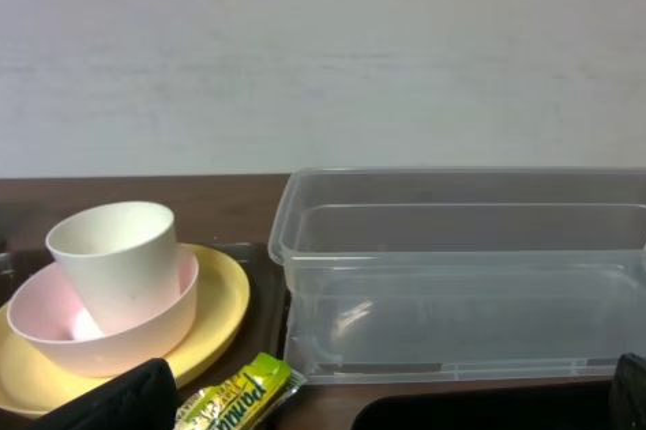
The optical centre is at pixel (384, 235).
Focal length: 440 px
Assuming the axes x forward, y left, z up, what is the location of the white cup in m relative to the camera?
(0.291, 0.164, -0.028)
